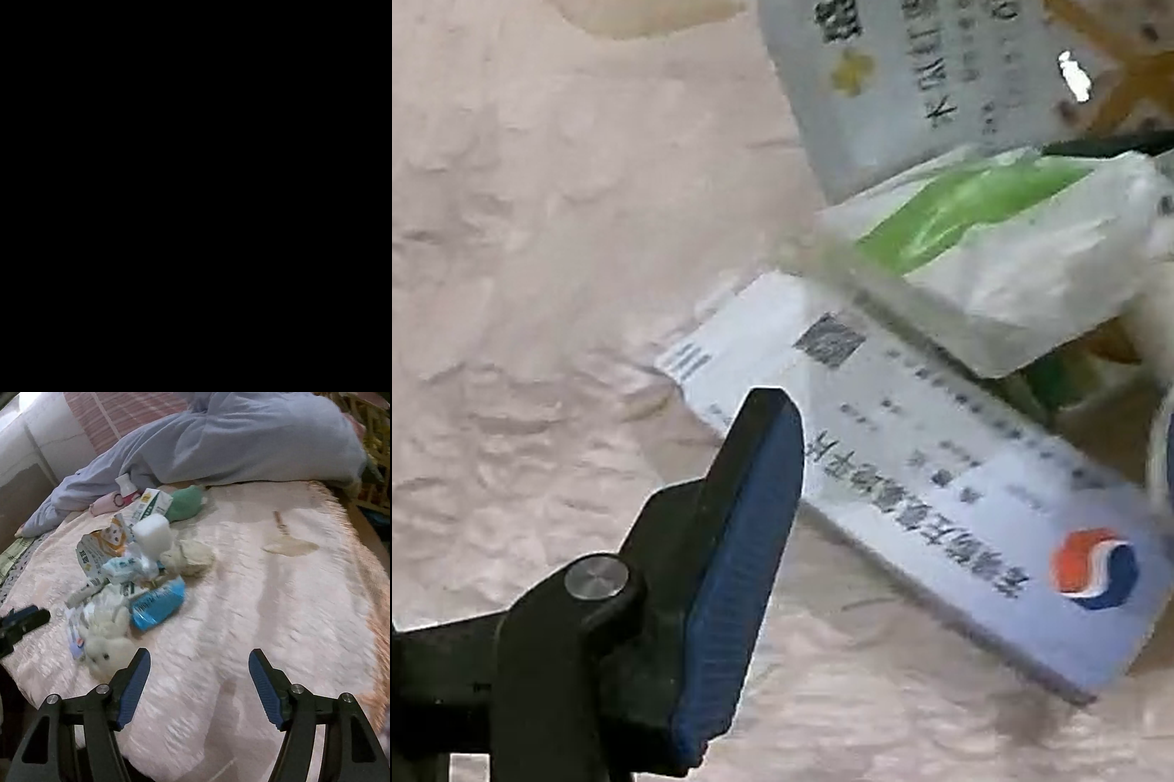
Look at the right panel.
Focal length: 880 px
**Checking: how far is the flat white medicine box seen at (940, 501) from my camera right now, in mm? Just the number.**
181

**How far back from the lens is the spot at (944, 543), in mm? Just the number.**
177

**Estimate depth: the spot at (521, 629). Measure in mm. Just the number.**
82

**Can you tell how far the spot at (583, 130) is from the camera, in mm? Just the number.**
261

